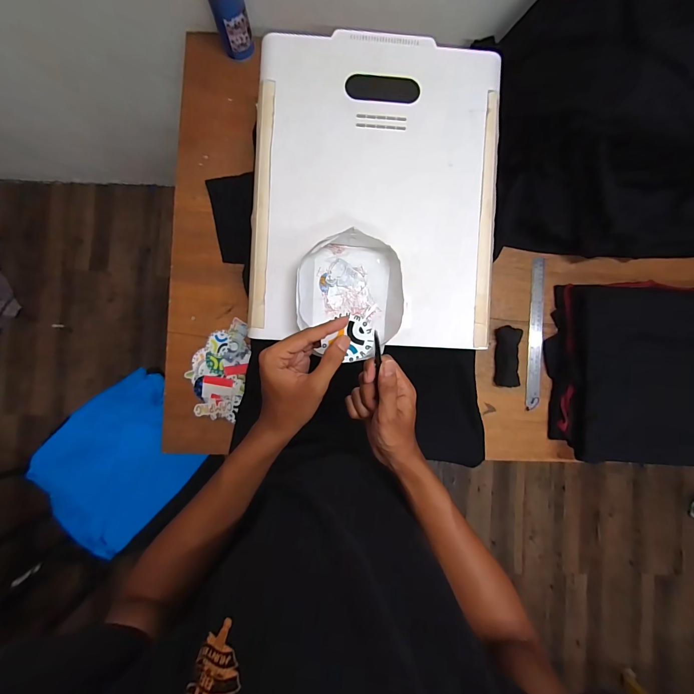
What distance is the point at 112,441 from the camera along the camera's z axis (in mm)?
878

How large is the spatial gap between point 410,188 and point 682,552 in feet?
6.92

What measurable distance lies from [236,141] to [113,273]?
3.671 feet

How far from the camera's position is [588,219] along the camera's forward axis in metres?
0.62

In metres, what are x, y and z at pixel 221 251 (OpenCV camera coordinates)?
(-0.266, -0.202, 0.706)

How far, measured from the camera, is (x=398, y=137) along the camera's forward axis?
557 mm

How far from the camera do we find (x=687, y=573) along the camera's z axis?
1.53 meters

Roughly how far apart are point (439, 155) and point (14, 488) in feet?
6.26

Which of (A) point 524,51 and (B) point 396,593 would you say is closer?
(B) point 396,593

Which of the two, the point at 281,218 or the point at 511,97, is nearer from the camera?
the point at 281,218

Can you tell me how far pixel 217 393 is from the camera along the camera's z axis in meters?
0.69

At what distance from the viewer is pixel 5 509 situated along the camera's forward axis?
1.31m

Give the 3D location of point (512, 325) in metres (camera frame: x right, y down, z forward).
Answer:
(0.352, -0.046, 0.711)

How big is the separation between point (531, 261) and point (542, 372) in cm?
24.5

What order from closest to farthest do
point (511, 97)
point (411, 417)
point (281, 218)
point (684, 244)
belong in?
point (411, 417), point (281, 218), point (511, 97), point (684, 244)

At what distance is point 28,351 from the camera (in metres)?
1.45

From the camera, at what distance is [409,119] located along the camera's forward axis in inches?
21.95

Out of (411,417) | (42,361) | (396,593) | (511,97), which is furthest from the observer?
(42,361)

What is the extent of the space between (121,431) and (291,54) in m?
0.93

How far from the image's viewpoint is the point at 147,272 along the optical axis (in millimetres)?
1510

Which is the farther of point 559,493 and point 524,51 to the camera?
point 559,493

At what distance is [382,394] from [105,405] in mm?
832

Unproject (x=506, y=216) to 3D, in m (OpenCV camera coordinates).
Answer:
(0.323, -0.264, 0.675)
